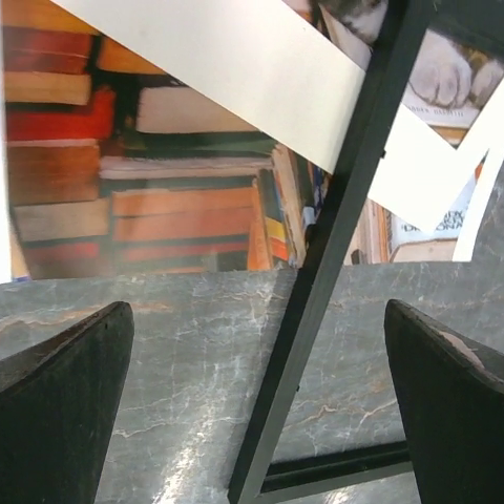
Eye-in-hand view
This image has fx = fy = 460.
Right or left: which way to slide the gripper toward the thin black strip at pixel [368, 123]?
right
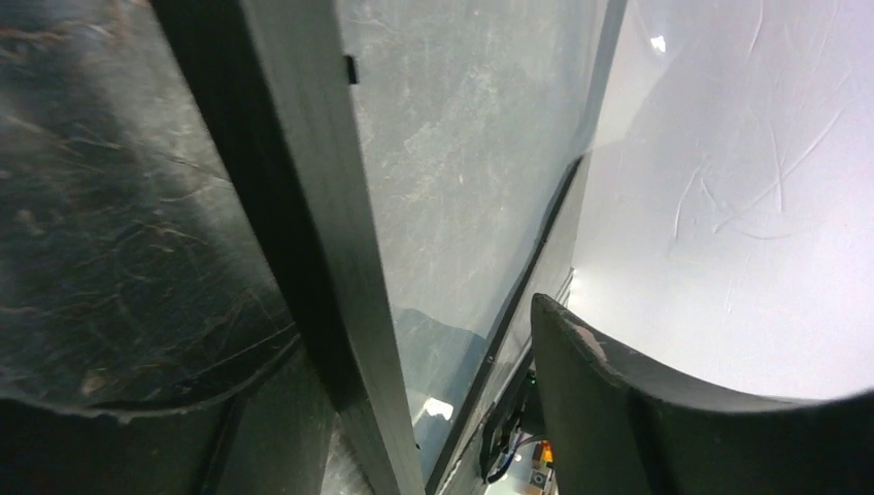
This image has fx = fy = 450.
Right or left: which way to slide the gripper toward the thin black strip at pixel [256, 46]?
left
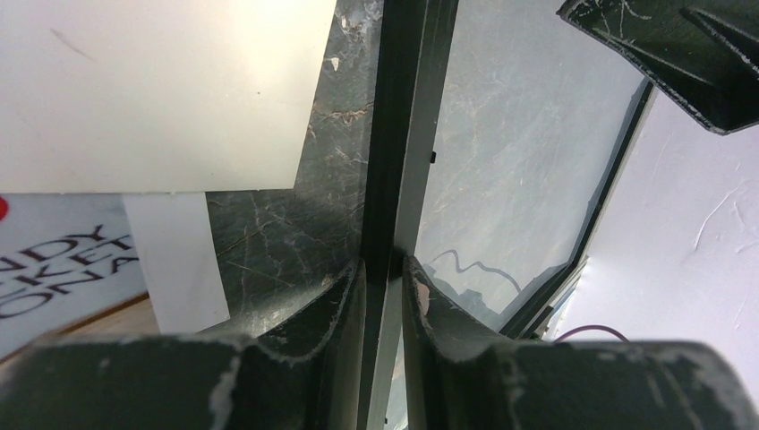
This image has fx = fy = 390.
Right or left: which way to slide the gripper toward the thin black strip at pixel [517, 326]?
right
